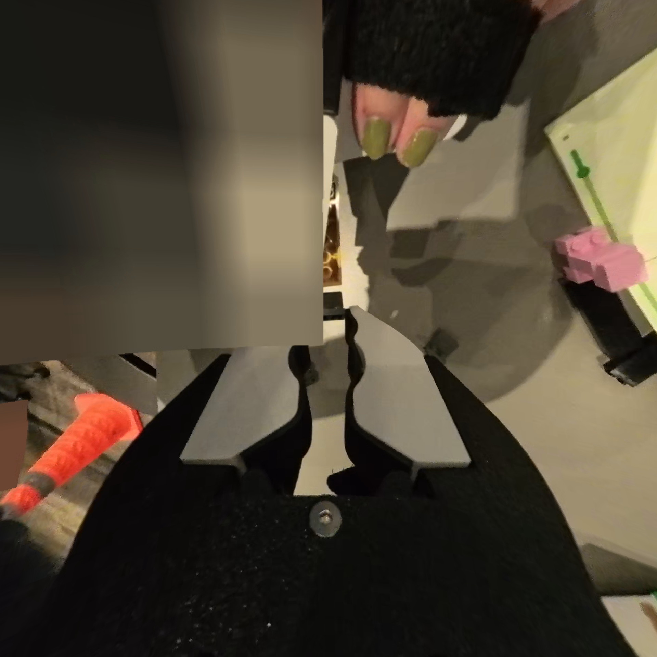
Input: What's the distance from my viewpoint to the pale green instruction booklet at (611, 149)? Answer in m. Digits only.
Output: 0.131
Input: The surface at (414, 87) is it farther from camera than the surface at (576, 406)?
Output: no
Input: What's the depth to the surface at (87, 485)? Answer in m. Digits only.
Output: 2.056
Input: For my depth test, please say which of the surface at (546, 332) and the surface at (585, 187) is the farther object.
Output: surface at (546, 332)
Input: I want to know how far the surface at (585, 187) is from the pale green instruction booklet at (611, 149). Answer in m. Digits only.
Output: 0.017
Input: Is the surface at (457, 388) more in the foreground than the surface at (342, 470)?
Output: yes
